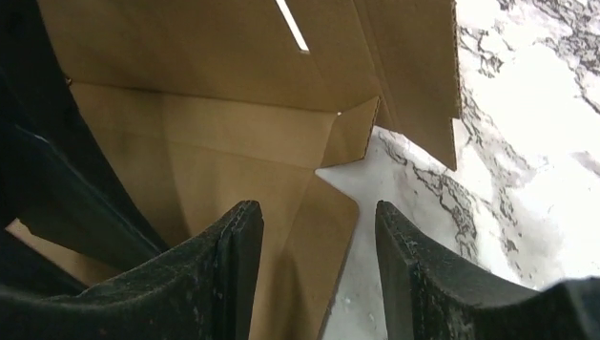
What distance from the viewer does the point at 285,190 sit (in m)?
0.188

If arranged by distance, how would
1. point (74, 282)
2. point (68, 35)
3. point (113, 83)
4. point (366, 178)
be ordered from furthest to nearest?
point (113, 83)
point (68, 35)
point (366, 178)
point (74, 282)

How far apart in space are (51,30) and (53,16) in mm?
18

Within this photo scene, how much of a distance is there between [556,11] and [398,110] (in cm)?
9.8

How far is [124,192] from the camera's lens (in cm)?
15.5

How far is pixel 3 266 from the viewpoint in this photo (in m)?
0.120

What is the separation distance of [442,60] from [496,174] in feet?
0.224

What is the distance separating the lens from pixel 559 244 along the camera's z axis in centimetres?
13.9

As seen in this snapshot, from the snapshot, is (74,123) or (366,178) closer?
(74,123)

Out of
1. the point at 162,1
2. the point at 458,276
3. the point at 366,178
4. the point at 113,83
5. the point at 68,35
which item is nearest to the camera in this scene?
the point at 458,276

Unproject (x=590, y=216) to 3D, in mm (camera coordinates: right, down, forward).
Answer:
(104, 17, 140)

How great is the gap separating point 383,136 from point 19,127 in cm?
13.4

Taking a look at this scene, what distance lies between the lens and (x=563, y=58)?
0.170m

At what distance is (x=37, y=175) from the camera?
14.6 cm

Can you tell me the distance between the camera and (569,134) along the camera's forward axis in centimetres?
15.5

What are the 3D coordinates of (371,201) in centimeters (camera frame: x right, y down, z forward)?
(3.0, 1.3, 17.2)

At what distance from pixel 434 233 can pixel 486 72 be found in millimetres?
79

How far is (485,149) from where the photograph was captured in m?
0.165

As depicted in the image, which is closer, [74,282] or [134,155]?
[74,282]

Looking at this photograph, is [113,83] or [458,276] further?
[113,83]

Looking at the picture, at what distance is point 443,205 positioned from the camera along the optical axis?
161 millimetres

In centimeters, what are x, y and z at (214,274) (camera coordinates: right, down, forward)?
(-1.9, 2.3, 9.5)
